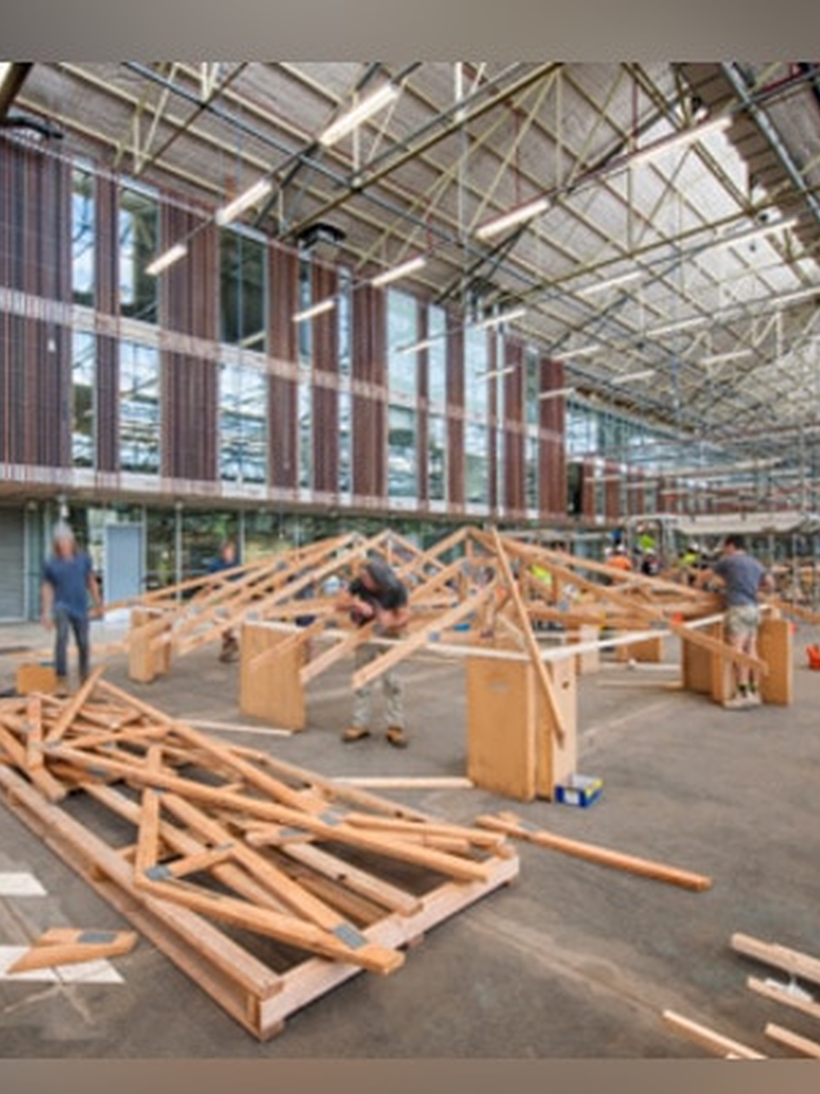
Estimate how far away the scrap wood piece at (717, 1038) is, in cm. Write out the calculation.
Endpoints: (663, 1011), (765, 1059)
Physical size ≈ 39.0 cm
Size in pixels = √((765 - 663)² + (1059 - 1011)²) = 113 px
Focal length ≈ 610 px
Distance from the camera = focal length · physical size / size in pixels = 610 · 39.0 / 113 = 210.5 cm
